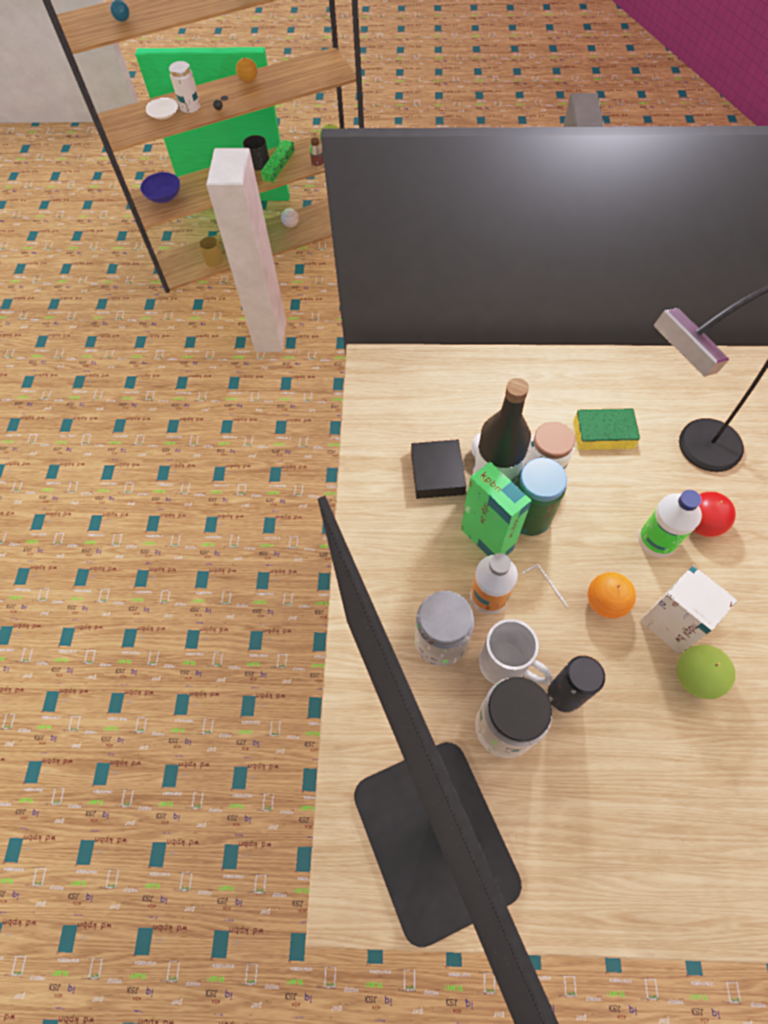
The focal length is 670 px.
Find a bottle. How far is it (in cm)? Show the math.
Location: (506, 434)
Edges: (484, 422), (530, 434)
Size in the image = √((530 - 484)² + (434 - 422)²) = 48 px
True size ≈ 7.0 cm
Depth = focal length · true size / size in the image = 670 · 7.0 / 48 = 97.7 cm
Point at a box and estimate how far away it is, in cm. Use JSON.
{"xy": [688, 610], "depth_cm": 93.5}
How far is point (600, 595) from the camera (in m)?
1.018
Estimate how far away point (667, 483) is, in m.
1.169
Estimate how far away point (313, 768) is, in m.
1.812
